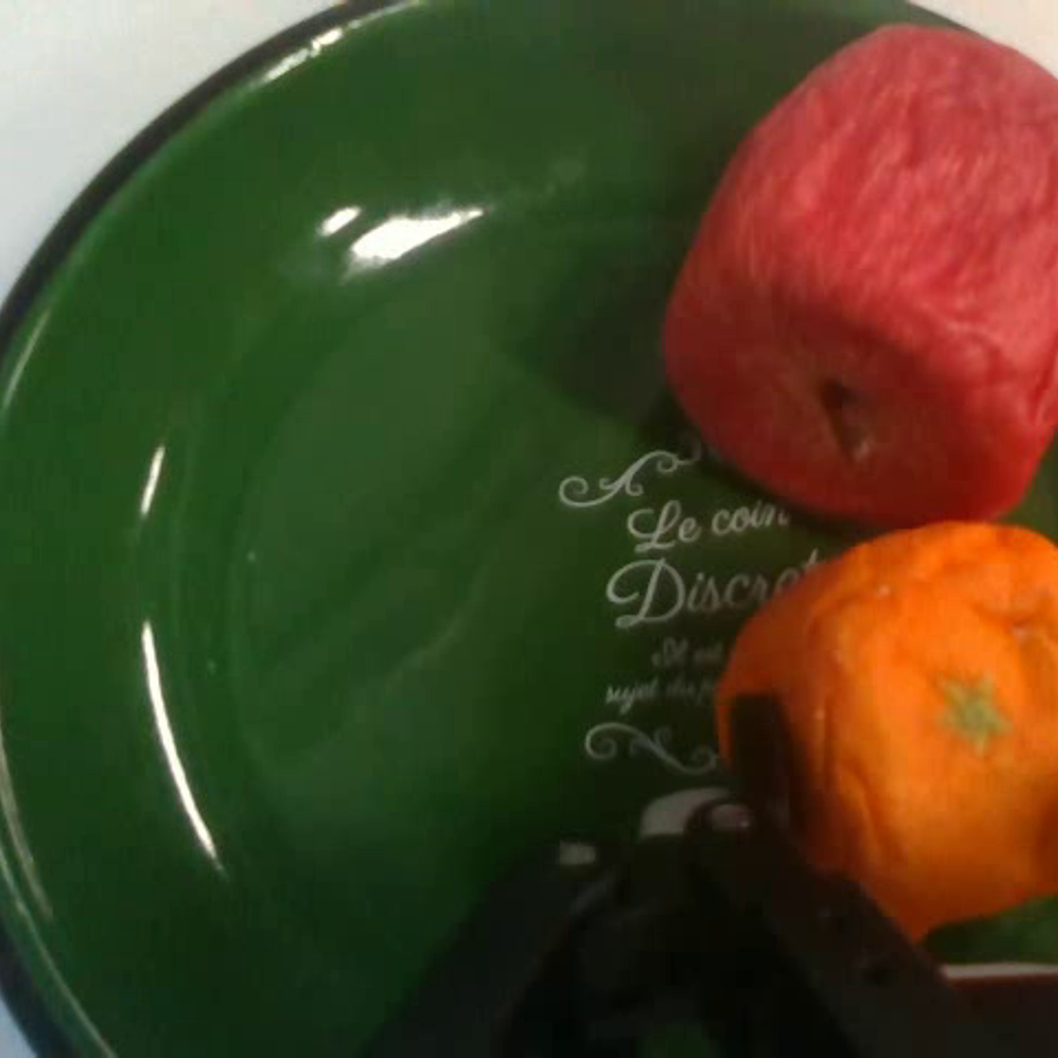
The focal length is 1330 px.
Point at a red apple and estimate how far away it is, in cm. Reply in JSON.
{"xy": [900, 265], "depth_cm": 18.9}
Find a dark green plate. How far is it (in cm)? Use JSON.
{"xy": [327, 552], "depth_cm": 22.4}
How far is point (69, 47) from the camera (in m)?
0.247
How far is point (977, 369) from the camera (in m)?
0.189
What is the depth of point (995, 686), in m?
0.166
